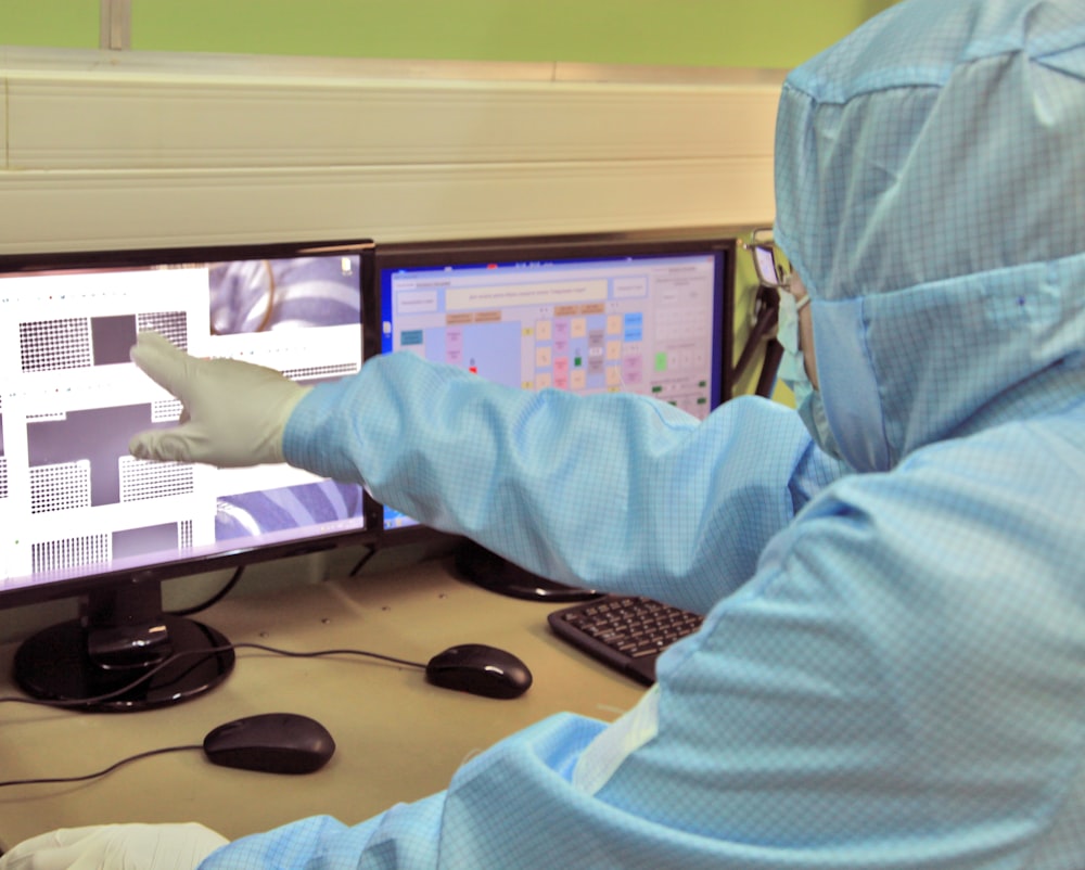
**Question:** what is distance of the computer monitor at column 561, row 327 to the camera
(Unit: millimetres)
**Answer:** I'd say 1985 millimetres.

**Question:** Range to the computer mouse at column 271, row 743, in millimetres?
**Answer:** Approximately 1650 millimetres.

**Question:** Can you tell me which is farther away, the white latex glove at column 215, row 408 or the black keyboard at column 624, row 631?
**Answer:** The black keyboard is more distant.

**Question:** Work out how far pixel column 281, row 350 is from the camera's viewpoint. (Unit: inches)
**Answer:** Approximately 70.4 inches.

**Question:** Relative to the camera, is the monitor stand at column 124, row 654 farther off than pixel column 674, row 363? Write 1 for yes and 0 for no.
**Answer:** 0

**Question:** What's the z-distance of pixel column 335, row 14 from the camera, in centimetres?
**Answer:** Close to 189.8 centimetres.

